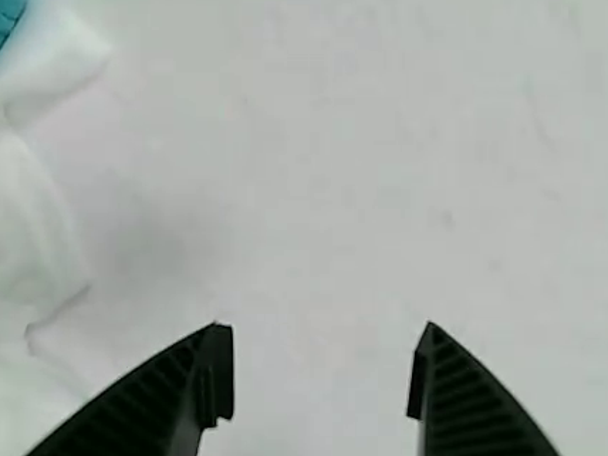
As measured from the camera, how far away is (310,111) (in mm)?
194

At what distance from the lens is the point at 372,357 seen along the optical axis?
0.671 feet

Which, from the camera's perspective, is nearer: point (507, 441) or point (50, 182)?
point (507, 441)

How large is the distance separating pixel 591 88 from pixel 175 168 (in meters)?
0.122

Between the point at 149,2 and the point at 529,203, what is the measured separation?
127 millimetres

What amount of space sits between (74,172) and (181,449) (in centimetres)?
12.2

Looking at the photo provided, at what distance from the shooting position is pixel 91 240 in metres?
0.202

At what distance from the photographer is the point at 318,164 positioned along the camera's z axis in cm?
19.6

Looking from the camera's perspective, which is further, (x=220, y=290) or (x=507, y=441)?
(x=220, y=290)

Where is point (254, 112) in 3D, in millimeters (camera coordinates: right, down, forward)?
(-15, -35, 195)

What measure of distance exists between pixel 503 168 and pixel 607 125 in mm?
30

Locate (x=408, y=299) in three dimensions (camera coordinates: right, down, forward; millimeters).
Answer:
(32, 22, 201)

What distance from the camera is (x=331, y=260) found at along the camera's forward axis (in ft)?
0.657

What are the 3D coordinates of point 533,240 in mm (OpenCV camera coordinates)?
(67, 4, 198)

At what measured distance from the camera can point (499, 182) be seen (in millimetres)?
195

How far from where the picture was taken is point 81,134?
0.646 feet

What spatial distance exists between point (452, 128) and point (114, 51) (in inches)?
4.06

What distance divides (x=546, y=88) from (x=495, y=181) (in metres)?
0.029

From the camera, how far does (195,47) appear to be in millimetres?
193

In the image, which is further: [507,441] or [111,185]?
[111,185]

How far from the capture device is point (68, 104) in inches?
7.69
